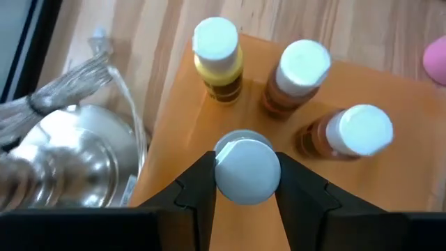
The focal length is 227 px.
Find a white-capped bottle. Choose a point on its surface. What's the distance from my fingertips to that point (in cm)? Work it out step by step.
Where the fingertips would meet: at (245, 166), depth ~ 11.0 cm
White-capped bottle: at (246, 167), depth ~ 9.1 cm
Forward = object depth - fingertip depth = 9.1 - 11.0 = -1.9 cm
Right of the fingertips ~ -0.1 cm
Down from the fingertips ~ -0.3 cm
Straight-line distance = sqrt(forward**2 + right**2 + down**2) = sqrt((-1.9)**2 + (-0.1)**2 + (-0.3)**2) = 1.9 cm
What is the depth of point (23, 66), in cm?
22.8
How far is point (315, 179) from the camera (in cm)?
7.7
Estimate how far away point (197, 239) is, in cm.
6.7
